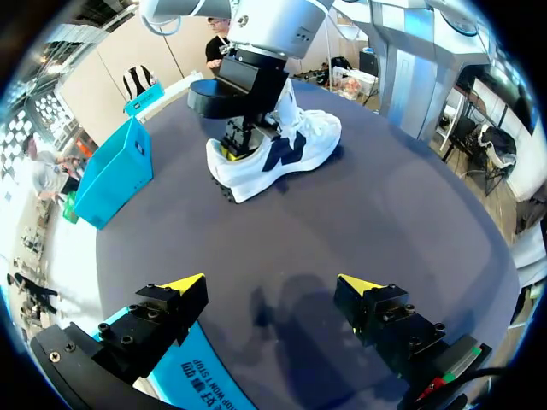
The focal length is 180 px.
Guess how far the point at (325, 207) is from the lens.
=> About 30.4 centimetres.
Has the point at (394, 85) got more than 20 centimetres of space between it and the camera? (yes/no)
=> yes
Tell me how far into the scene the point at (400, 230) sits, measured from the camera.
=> 25.3 centimetres from the camera.
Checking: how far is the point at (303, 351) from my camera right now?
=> It's roughly 19.7 centimetres from the lens.
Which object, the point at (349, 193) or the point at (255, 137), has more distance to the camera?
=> The point at (349, 193) lies farther out.
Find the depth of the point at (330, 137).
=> About 31.9 centimetres.
